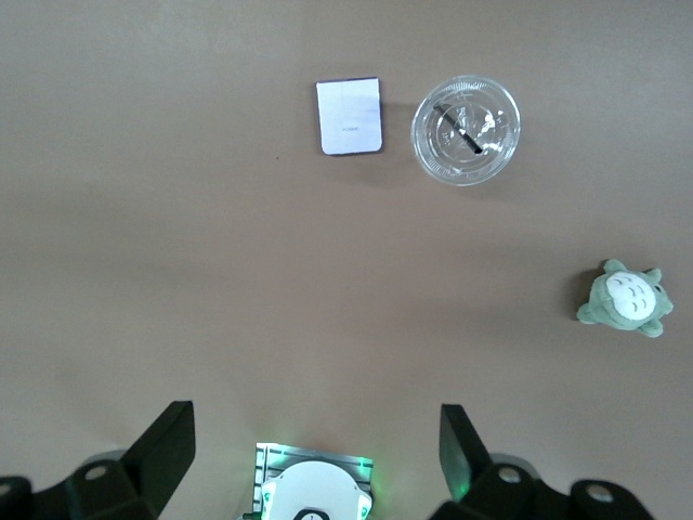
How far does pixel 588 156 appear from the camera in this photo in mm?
519

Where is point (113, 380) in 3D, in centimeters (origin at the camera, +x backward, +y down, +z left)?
(-67.5, 19.4, 38.4)

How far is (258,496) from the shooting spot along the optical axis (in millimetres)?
738

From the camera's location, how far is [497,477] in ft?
0.339

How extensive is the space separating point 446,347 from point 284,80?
0.427 metres

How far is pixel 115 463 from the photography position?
11.0cm

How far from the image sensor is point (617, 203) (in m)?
0.535

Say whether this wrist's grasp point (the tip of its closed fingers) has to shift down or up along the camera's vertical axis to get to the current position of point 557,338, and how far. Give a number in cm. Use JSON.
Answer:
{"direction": "down", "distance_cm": 5.1}

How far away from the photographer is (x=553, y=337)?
1.977 ft

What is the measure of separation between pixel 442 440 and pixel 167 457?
88 millimetres

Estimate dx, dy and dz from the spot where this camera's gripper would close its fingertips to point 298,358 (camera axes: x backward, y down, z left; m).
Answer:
(-0.476, 0.087, 0.067)

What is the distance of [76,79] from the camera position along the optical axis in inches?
20.64

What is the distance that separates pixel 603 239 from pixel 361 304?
337 mm

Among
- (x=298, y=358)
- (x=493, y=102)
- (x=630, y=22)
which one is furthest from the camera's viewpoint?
(x=298, y=358)

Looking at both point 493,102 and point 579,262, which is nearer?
point 493,102

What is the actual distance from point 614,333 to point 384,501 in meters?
0.466

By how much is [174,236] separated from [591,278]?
0.580m

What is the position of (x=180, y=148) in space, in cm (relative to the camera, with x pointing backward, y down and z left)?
(-54.5, -14.7, 22.1)

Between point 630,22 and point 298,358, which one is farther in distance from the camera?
point 298,358

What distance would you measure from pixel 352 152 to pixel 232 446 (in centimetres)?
52.8

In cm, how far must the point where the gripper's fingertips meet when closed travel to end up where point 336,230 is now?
41.9

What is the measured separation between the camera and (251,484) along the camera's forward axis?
733 mm

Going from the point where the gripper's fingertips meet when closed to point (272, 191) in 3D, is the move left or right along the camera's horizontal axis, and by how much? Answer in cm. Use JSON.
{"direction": "left", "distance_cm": 9.1}

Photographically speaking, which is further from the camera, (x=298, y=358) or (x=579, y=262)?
(x=298, y=358)

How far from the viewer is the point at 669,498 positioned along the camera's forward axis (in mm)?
683

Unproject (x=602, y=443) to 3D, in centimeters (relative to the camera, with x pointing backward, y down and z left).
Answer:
(-65.7, 28.8, -40.1)

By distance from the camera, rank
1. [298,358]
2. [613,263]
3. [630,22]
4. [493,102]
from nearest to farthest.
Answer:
[493,102] → [630,22] → [613,263] → [298,358]
